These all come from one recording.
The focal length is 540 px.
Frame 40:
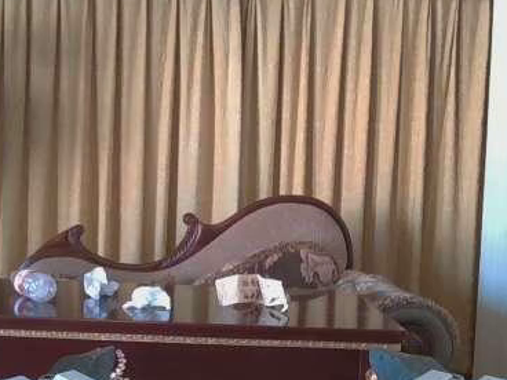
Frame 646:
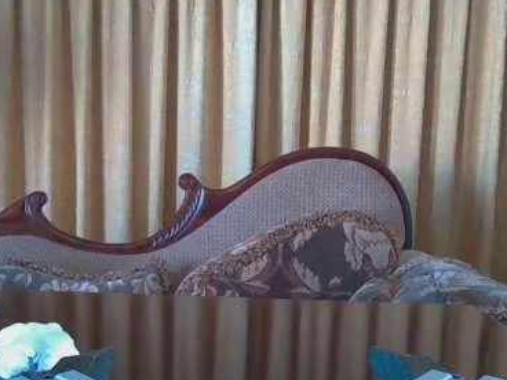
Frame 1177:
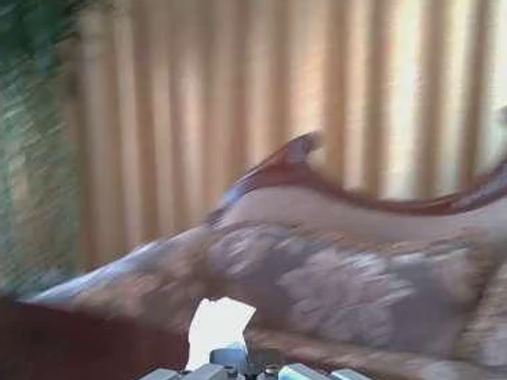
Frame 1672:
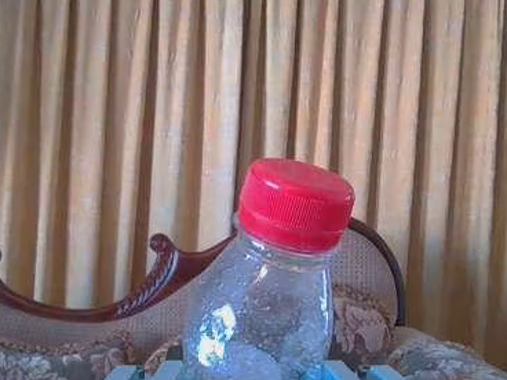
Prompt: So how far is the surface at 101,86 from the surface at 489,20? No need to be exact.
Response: That's roughly 6 ft.

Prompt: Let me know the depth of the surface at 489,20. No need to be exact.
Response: Somewhere near 8 ft.

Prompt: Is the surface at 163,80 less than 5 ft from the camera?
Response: No.

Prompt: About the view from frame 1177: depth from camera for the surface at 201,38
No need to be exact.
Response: 8 ft or so.

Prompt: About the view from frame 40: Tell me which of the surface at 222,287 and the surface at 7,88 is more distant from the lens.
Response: The surface at 7,88 is the farther one.

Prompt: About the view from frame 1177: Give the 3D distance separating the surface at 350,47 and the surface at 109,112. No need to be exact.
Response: approx 4 ft

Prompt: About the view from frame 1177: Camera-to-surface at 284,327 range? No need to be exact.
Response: The camera is 5 ft from the surface at 284,327.

